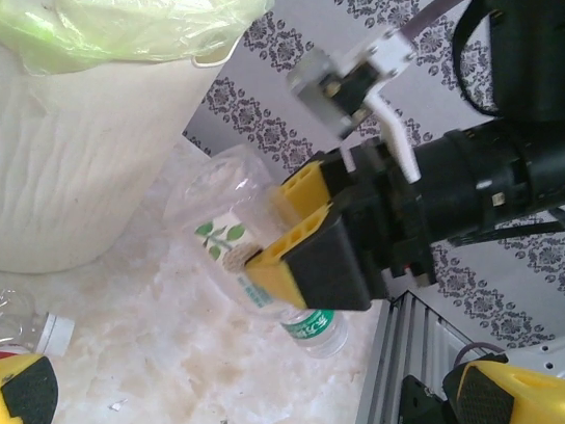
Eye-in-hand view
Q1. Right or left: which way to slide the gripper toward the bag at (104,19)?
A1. left

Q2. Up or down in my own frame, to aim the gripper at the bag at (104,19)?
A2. up

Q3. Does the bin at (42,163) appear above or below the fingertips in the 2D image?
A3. above

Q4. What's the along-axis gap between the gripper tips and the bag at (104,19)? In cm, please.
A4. around 17.7 centimeters

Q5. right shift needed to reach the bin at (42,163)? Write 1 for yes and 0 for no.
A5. 0

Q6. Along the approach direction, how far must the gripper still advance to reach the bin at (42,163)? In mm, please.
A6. around 207 millimeters

